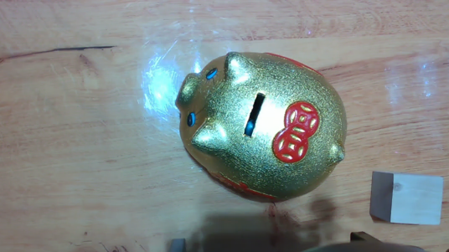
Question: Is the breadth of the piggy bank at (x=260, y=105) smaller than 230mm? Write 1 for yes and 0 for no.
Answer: 1

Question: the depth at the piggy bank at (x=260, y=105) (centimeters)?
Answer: It's about 31cm away.

